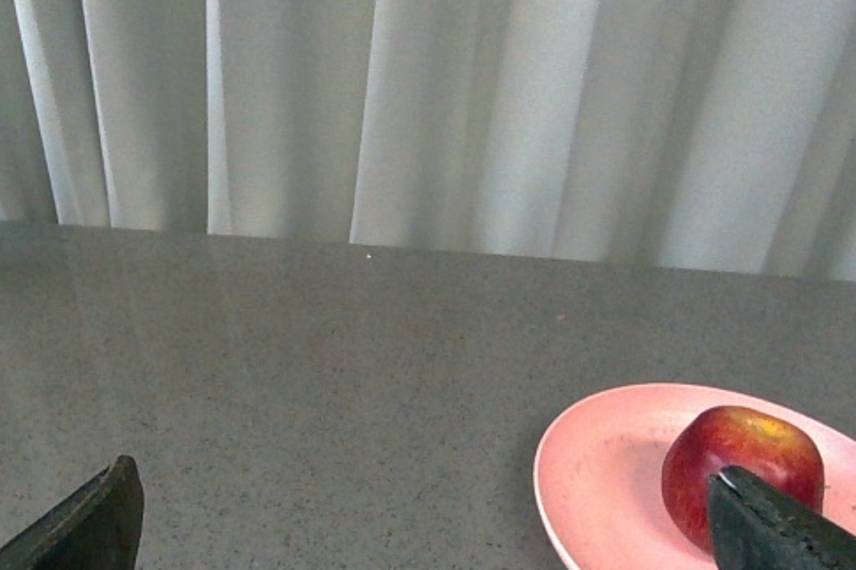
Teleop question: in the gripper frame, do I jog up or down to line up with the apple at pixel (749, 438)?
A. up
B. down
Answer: B
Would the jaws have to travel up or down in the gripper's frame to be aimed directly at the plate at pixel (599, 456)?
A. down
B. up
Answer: A
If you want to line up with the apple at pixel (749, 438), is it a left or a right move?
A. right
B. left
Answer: A
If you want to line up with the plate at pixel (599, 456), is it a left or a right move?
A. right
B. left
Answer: A
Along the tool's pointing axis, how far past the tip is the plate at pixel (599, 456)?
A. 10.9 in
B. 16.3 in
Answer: A
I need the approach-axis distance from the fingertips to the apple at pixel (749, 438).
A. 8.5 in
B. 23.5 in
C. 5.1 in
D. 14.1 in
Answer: A
